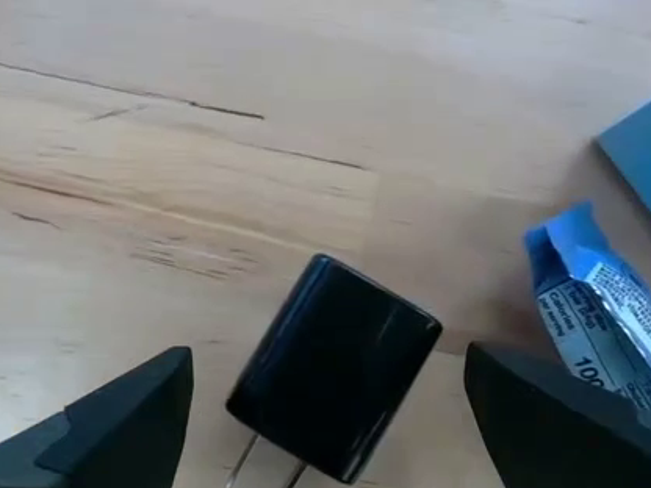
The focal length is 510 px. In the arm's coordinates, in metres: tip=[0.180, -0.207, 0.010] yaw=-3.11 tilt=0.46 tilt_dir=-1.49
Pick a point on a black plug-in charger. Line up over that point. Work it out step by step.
Black plug-in charger: at (334, 369)
Where the gripper would land: (336, 367)
Gap right in the picture ~ -0.001 m
Gap up in the picture ~ 0.000 m
Picture right, in the arm's axes = (cos(yaw), sin(yaw)) = (cos(-3.11), sin(-3.11)) = (-1.000, -0.032)
Picture up, in the arm's axes = (-sin(yaw), cos(yaw)) = (0.032, -1.000)
Move = gap right * picture right + gap up * picture up = -0.001 * (-1.000, -0.032) + 0.000 * (0.032, -1.000) = (0.001, 0.000) m
Target = tip + move = (0.180, -0.207) + (0.001, 0.000) = (0.181, -0.207) m
Distance to move = sqrt(0.001**2 + 0.000**2) = 0.001 m
Lined up to begin with (within 0.02 m)? 0.001 < 0.02, so yes
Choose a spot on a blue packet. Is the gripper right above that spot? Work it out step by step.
Blue packet: at (623, 337)
Where the gripper would land: (336, 367)
Gap right in the picture ~ 0.061 m
Gap up in the picture ~ 0.007 m
Picture right, in the arm's axes = (cos(yaw), sin(yaw)) = (cos(-3.11), sin(-3.11)) = (-1.000, -0.032)
Picture up, in the arm's axes = (-sin(yaw), cos(yaw)) = (0.032, -1.000)
Move = gap right * picture right + gap up * picture up = 0.061 * (-1.000, -0.032) + 0.007 * (0.032, -1.000) = (-0.061, -0.009) m
Target = tip + move = (0.180, -0.207) + (-0.061, -0.009) = (0.119, -0.216) m
Distance to move = sqrt((-0.061)**2 + (-0.009)**2) = 0.062 m
Lined up (within 0.02 m)? 0.062 >= 0.02, so no
